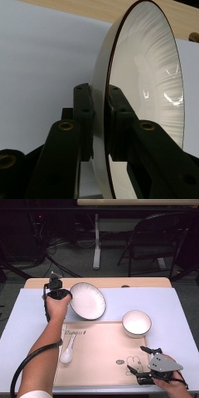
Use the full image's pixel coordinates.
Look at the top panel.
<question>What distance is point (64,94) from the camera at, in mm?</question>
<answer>192 mm</answer>
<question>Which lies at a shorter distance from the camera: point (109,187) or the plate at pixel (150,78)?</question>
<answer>point (109,187)</answer>
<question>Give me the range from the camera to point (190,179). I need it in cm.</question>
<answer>5.3 cm</answer>
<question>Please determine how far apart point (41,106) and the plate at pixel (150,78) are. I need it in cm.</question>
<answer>12.0 cm</answer>
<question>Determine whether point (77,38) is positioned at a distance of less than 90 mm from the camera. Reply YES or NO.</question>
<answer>NO</answer>
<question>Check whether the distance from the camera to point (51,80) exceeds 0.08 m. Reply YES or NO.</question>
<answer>YES</answer>
